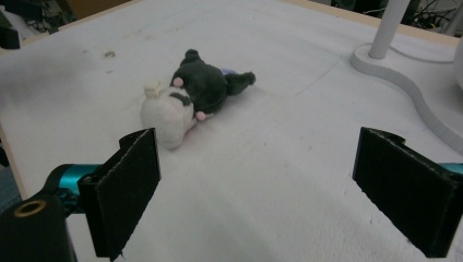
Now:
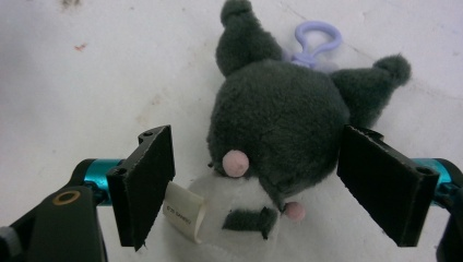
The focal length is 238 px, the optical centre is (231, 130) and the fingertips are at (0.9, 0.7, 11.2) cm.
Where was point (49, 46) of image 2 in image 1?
[89, 71]
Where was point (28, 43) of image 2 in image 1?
[76, 69]
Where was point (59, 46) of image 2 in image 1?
[95, 71]
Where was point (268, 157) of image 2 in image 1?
[191, 83]
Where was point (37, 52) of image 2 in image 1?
[80, 73]
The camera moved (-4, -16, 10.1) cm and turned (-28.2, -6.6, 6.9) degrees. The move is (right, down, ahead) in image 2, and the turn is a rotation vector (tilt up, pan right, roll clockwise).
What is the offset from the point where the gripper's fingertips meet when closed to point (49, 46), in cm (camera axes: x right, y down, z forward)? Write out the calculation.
Match in image 1: (89, 71)
Lens distortion: small
Corrected for the turn = (89, 71) rotated by (28.2, 6.6, -6.9) degrees = (78, -51)
Shift in y = -51 - 46 = -97 px
Pixels from centre = -51 - 130 = -181 px
Depth = (focal length · move down - pixels from centre · move ahead) / shift = (238 · (-16) - (-181) · 10.1) / (-97) = (-3808 - (-1828.1)) / (-97) = -1979.9 / (-97) = 20.4 cm
Right of the camera = (x - centre x) · depth / focal length = (49 - 231) · 20.4 / 238 = -15.6 cm
Down from the camera = (y - centre y) · depth / focal length = (46 - 130) · 20.4 / 238 = -7.2 cm
Offset = (right, down, depth) - fingertips = (-15.6, -7.2, 20.4) - (0.9, 0.7, 11.2) = (-16.5, -7.9, 9.2) cm
If I closed now, would that point be between the fingertips? no
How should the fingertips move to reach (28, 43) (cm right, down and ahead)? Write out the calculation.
Match in image 1: (76, 69)
Lens distortion: small
Corrected for the turn = (76, 69) rotated by (28.2, 6.6, -6.9) degrees = (63, -51)
Shift in y = -51 - 43 = -94 px
Pixels from centre = -51 - 130 = -181 px
Depth = (focal length · move down - pixels from centre · move ahead) / shift = (238 · (-16) - (-181) · 10.1) / (-94) = (-3808 - (-1828.1)) / (-94) = -1979.9 / (-94) = 21.1 cm
Right of the camera = (x - centre x) · depth / focal length = (28 - 231) · 21.1 / 238 = -18.0 cm
Down from the camera = (y - centre y) · depth / focal length = (43 - 130) · 21.1 / 238 = -7.7 cm
Offset = (right, down, depth) - fingertips = (-18.0, -7.7, 21.1) - (0.9, 0.7, 11.2) = (-18.9, -8.4, 9.9) cm
If I closed now, would that point be between the fingertips? no
